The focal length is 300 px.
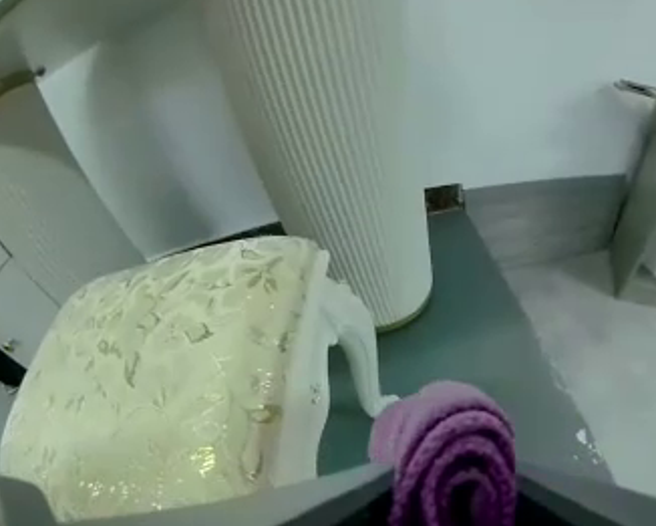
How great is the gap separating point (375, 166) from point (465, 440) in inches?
16.08

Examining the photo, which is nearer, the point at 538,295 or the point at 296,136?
the point at 296,136

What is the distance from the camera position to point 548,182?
856 mm

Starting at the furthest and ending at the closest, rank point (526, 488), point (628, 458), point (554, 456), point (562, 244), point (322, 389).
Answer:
point (562, 244)
point (628, 458)
point (554, 456)
point (322, 389)
point (526, 488)

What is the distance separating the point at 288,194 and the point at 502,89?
681 millimetres

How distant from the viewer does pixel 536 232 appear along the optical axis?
0.950 metres

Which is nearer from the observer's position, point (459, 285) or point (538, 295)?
point (459, 285)

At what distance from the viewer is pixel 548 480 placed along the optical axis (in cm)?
5.9

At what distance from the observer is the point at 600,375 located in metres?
0.596

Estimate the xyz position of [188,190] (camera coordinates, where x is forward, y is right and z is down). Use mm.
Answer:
(931, -414, -212)

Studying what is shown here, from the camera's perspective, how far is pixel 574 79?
0.639m

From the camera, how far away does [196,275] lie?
10.33 inches

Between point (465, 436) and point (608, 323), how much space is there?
1.098m

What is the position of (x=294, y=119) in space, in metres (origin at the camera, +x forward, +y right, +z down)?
(0.392, -0.049, -0.179)

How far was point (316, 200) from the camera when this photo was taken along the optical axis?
1.554 feet

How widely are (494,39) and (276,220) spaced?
0.799 meters

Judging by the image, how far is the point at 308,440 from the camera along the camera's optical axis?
0.629 ft

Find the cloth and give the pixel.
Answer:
(453,494)
